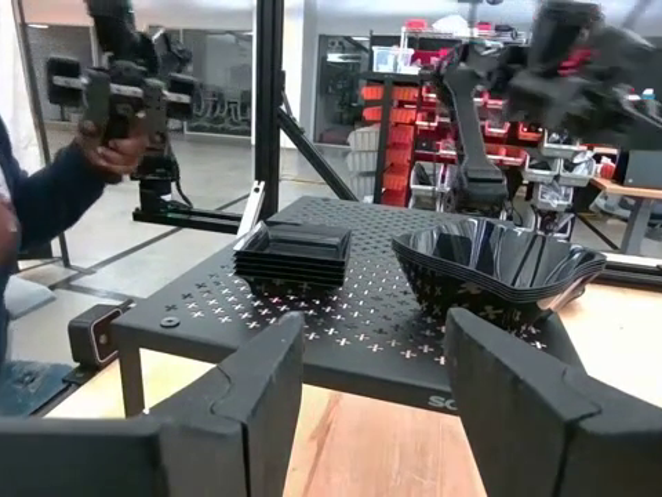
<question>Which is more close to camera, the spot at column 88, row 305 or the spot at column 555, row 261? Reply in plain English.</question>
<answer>The spot at column 555, row 261, by the look of it.</answer>
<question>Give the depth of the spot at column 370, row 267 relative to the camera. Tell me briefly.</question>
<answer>Estimated at 31.8 cm.</answer>
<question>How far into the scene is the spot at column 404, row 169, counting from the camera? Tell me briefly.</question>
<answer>Depth: 284.8 cm.</answer>
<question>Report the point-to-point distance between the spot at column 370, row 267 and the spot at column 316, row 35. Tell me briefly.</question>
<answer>approx 509.2 cm</answer>
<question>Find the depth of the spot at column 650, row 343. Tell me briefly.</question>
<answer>Roughly 54.6 cm from the viewpoint.</answer>
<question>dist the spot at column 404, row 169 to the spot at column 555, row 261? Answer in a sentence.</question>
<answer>My estimate is 266.2 cm.</answer>
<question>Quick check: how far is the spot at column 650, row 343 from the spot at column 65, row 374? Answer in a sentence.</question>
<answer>They're about 65.5 cm apart.</answer>
